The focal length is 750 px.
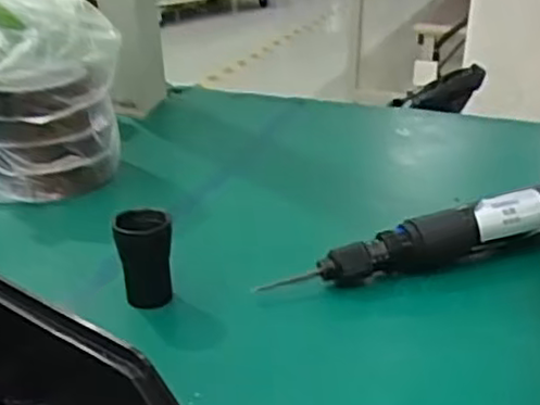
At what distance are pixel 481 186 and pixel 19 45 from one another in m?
0.396

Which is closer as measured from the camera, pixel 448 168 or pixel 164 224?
pixel 164 224

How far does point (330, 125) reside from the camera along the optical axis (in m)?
0.719

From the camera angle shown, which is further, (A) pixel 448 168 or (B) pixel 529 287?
(A) pixel 448 168

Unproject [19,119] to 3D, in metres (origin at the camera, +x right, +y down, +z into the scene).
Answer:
(-0.183, -0.060, 0.566)

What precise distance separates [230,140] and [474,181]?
22.8 centimetres

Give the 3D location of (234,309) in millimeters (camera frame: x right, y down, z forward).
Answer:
(-21, 63, 434)

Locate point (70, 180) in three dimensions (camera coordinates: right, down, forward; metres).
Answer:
(-0.153, -0.016, 0.590)

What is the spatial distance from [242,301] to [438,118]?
377mm

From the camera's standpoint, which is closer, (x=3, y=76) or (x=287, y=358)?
(x=287, y=358)

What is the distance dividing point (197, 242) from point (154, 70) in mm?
301

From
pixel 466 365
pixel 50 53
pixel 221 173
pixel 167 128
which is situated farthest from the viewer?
pixel 167 128

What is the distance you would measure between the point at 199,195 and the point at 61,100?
0.403ft

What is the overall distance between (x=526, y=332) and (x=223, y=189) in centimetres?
28.3

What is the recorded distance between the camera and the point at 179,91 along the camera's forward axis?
833mm

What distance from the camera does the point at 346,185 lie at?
63.6cm

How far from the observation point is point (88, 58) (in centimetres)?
59.7

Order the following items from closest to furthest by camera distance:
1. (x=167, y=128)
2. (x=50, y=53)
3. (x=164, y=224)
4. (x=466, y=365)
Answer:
(x=466, y=365)
(x=164, y=224)
(x=50, y=53)
(x=167, y=128)

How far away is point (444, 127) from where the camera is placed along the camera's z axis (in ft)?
2.363

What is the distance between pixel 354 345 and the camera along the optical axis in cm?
40.2

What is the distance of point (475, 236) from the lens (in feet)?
1.538

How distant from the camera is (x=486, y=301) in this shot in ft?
1.456

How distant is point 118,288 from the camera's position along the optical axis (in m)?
0.457
